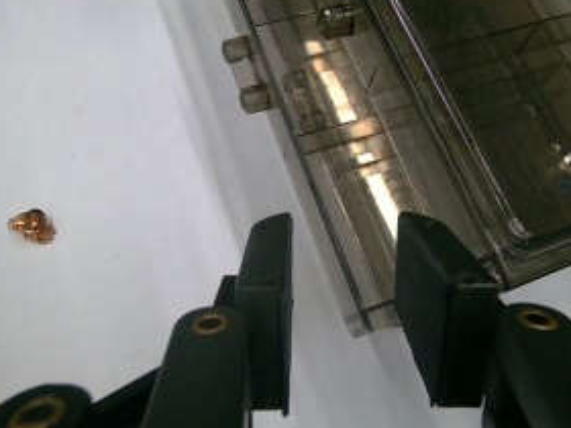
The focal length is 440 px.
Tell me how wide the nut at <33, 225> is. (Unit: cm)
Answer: Roughly 1.8 cm
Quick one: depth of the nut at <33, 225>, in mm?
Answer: Roughly 203 mm
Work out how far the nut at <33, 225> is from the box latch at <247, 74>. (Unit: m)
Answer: Roughly 0.121 m
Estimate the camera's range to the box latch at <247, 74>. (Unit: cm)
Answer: Roughly 18.3 cm
